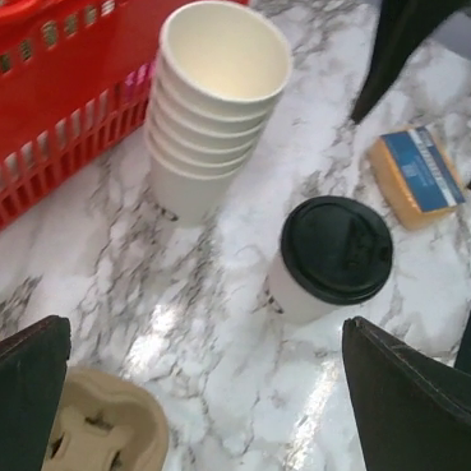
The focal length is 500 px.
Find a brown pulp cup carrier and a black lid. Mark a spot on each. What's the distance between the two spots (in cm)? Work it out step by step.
Brown pulp cup carrier: pixel (107, 449), depth ≈ 37.4 cm
Black lid: pixel (337, 240), depth ≈ 37.8 cm
Difference across the image ≈ 23.4 cm
Depth difference = 37.8 - 37.4 = 0.4 cm
Straight-line distance = √(difference across the image² + depth difference²) = √(23.4² + 0.4²) = 23.4 cm
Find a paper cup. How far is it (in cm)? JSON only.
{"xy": [229, 60], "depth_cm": 36.6}
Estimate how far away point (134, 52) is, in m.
0.394
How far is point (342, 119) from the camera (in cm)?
58.6
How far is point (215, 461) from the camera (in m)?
0.409
